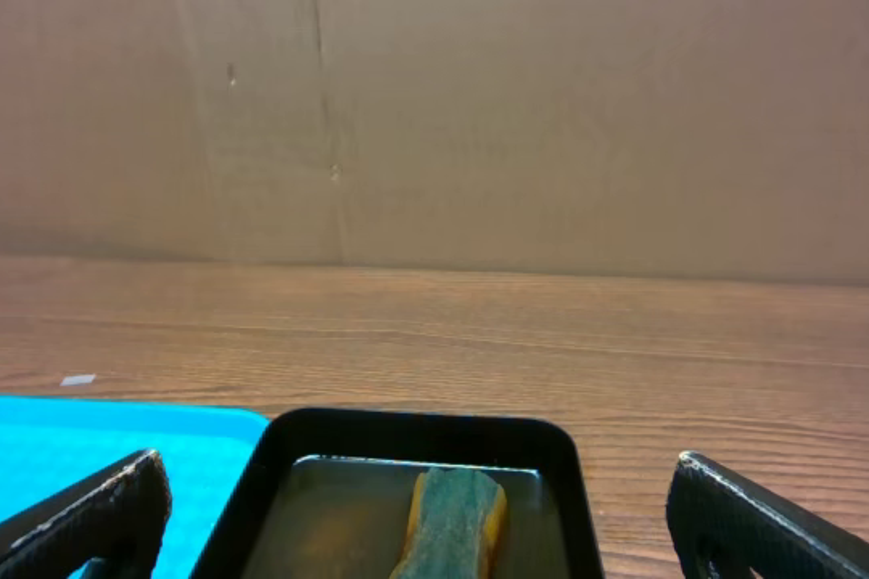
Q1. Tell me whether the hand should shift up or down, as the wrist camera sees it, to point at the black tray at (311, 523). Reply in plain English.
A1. Down, in the image.

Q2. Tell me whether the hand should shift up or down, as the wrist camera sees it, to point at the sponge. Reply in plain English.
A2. Down, in the image.

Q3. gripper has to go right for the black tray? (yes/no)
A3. no

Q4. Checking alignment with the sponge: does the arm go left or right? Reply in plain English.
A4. Hmm, right.

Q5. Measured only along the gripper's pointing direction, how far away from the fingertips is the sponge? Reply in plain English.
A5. It's 0.129 metres.

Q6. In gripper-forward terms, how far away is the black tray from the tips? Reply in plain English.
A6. Approximately 0.145 metres.

